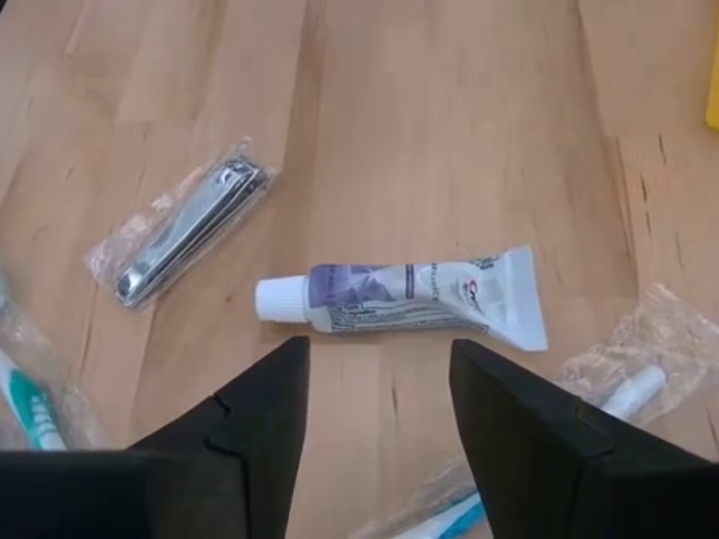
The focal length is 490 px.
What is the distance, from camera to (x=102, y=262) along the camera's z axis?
20.5 cm

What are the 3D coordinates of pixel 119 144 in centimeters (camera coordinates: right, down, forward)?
(-11.8, -6.1, 23.4)

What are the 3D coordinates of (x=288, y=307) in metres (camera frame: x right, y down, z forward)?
(-0.025, 0.013, 0.171)

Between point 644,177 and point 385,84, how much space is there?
119 mm

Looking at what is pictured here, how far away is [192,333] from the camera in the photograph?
0.616ft

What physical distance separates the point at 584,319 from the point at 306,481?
0.112 meters

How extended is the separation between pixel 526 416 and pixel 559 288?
0.395ft

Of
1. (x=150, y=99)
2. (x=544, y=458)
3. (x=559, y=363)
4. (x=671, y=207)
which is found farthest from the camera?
(x=150, y=99)

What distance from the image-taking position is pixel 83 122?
0.243 meters

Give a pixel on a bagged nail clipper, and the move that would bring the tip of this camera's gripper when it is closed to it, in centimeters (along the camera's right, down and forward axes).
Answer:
(180,225), offset (-8.2, -3.8, 9.2)

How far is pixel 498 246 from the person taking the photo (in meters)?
0.191

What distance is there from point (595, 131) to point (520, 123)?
0.031 meters

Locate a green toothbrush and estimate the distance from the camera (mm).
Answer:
(24, 396), 174 mm

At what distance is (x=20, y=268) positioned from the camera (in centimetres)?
20.9

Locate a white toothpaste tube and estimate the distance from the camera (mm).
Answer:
[396,294], 164 mm

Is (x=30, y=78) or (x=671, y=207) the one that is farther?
(x=30, y=78)

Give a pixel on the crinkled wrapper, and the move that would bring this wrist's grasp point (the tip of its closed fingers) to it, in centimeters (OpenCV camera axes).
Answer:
(647, 360), offset (9.1, 1.2, 5.8)

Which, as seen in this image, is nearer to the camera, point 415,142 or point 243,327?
point 243,327

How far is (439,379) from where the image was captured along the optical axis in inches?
6.74

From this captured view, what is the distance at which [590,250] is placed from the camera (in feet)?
0.610

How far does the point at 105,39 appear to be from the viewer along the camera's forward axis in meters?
0.269
